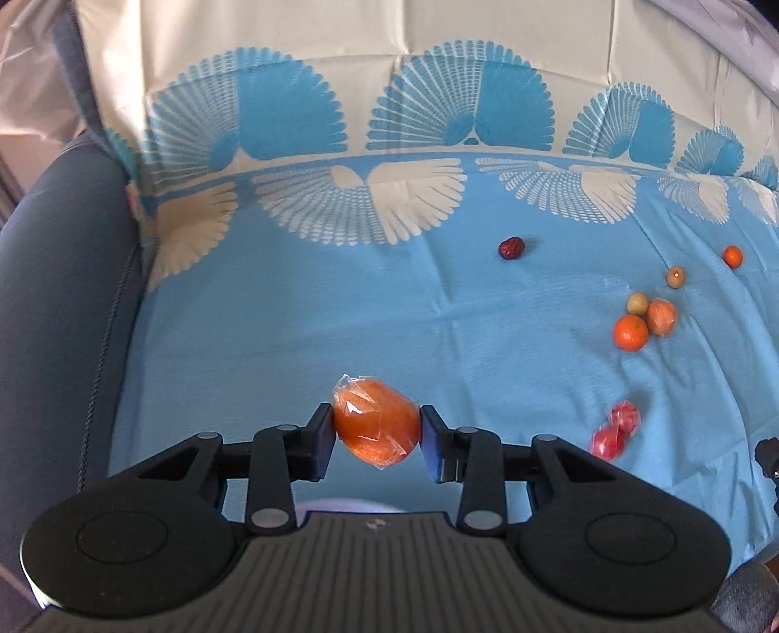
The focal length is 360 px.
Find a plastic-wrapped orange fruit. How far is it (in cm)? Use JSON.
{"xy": [377, 422], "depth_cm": 13.2}
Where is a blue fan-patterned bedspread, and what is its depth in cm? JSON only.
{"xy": [296, 275], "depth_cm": 36.9}
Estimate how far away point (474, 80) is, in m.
0.37
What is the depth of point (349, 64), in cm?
34.1
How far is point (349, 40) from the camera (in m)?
0.32
